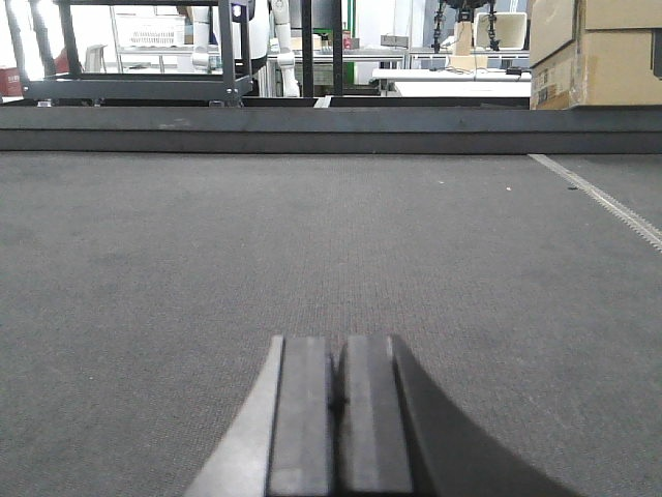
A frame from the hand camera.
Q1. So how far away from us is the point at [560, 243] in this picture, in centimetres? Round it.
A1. 55

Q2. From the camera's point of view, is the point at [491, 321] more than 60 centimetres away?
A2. nope

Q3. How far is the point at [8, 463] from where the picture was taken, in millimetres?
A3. 278

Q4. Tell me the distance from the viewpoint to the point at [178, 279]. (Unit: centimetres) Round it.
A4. 48

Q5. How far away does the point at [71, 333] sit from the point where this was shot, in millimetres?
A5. 396

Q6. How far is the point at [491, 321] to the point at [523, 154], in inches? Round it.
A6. 23

